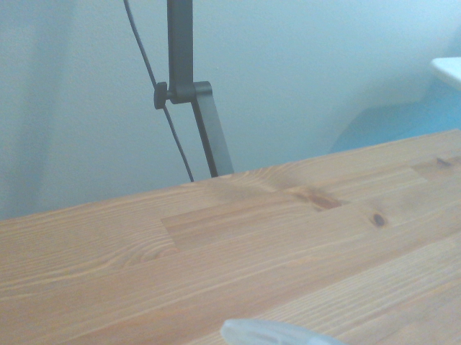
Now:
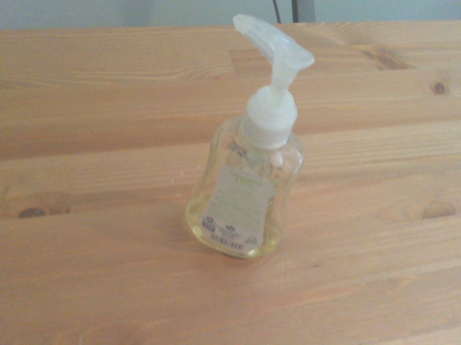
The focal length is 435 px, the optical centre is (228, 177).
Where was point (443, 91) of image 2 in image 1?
[383, 222]
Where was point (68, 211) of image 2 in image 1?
out of view
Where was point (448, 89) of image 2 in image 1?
[386, 219]
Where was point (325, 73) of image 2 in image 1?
[269, 226]
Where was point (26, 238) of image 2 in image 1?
out of view
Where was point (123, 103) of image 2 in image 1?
[44, 321]
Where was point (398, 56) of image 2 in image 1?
[328, 193]
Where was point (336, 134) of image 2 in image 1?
[306, 297]
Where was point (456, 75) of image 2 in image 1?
[386, 203]
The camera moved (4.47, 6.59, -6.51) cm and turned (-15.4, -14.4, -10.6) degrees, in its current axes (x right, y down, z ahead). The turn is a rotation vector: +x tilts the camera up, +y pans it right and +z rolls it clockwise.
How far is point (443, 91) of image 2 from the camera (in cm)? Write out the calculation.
Match in image 1: (383, 222)
Lens distortion: small
Corrected for the turn = (383, 222) rotated by (15.4, 14.4, 10.6) degrees = (520, 145)
Parallax in x = 520 − 443 = 77 px
Pixels from centre = 520 − 228 = 292 px
Depth = (focal length × move right − pixels from centre × move ahead) / parallax = (435 × 4.47 − 292 × (-6.51)) / 77 = (1944.45 − (-1900.92)) / 77 = 3845.37 / 77 = 49.9 cm
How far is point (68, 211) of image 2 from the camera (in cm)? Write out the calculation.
Match in image 1: out of view, so can't triangulate
Depth ≈ 34.5 cm
